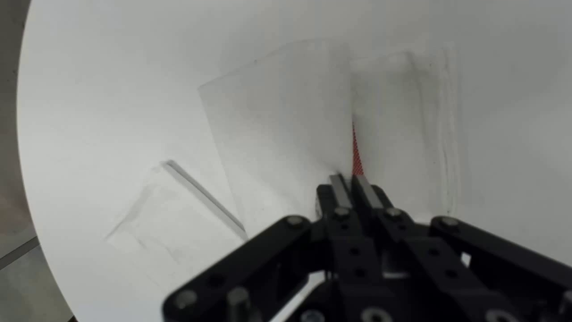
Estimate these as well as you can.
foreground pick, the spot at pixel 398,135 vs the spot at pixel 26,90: the spot at pixel 398,135
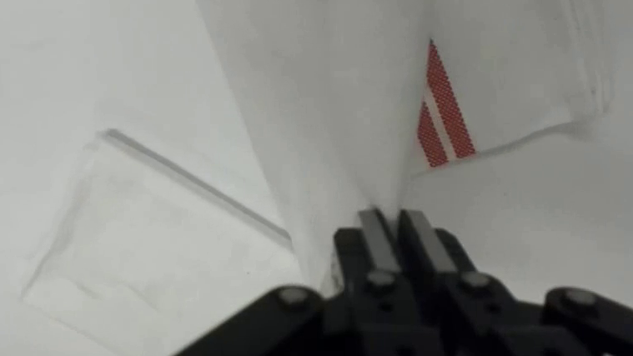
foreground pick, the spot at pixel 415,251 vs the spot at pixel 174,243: the spot at pixel 415,251
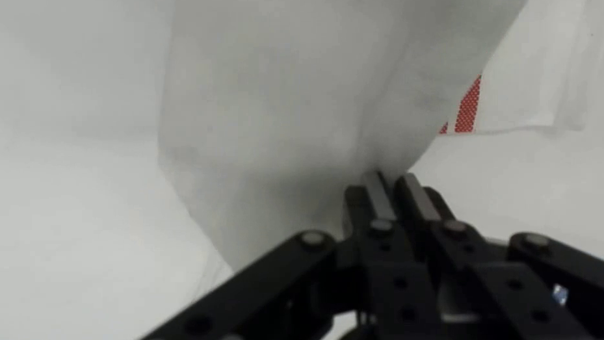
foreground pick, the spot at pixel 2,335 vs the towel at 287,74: the towel at 287,74
